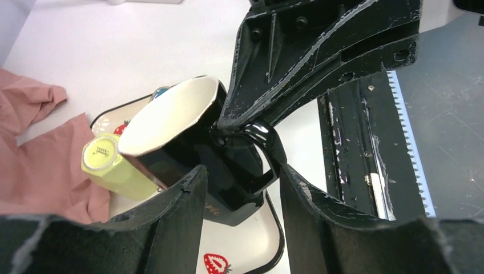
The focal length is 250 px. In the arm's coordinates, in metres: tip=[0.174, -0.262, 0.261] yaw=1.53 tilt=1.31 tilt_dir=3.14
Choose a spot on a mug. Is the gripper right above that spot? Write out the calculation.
Mug: pixel (172, 140)
Where the gripper would land: (249, 181)
Error right in the image ~ -0.038 m
Error up in the image ~ 0.012 m
Image right, in the arm's axes = (cos(yaw), sin(yaw)) = (cos(1.53), sin(1.53)) = (0.041, 0.999)
Image up, in the arm's axes = (-sin(yaw), cos(yaw)) = (-0.999, 0.041)
Move = error right * image right + error up * image up = -0.038 * (0.041, 0.999) + 0.012 * (-0.999, 0.041) = (-0.014, -0.037) m
Goal = tip + move = (0.174, -0.262) + (-0.014, -0.037) = (0.160, -0.299) m
Length of the move = sqrt((-0.014)**2 + (-0.037)**2) = 0.040 m
Lined up (within 0.02 m)? 0.040 >= 0.02, so no
